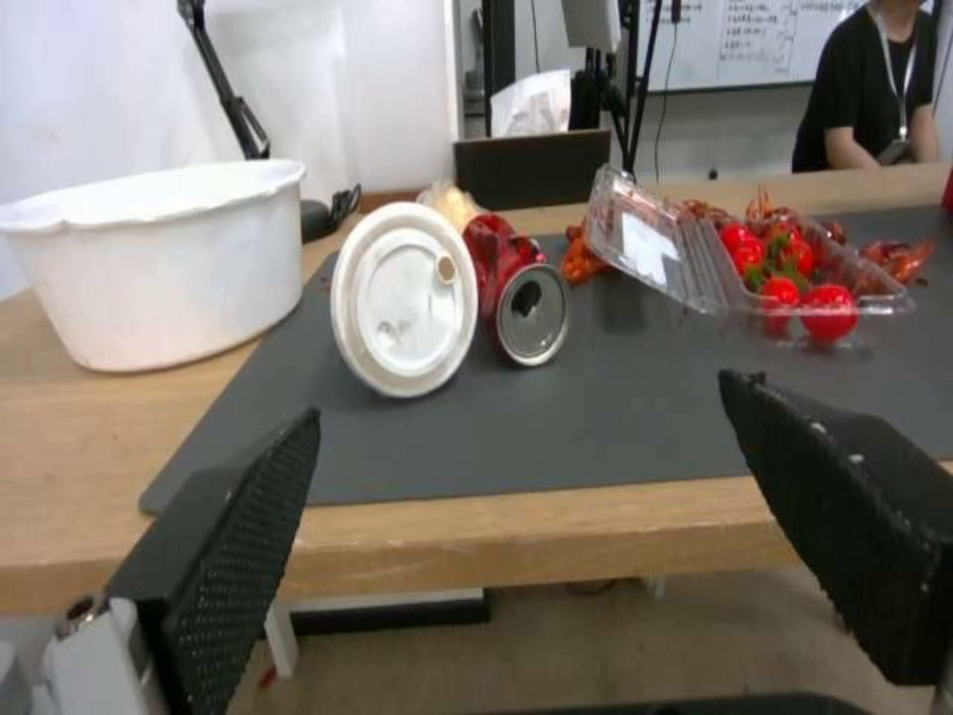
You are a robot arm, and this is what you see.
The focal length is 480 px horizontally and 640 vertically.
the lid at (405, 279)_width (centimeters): 8.6
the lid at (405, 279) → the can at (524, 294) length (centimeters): 8.2
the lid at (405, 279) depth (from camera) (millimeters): 283
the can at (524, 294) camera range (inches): 12.6
